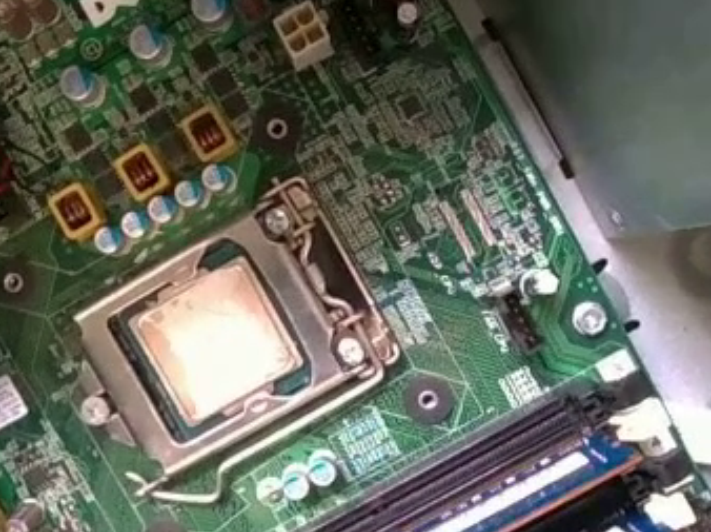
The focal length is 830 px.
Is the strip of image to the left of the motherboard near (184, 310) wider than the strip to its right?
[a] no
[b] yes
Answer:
a
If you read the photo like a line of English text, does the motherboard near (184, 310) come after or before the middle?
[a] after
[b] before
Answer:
b
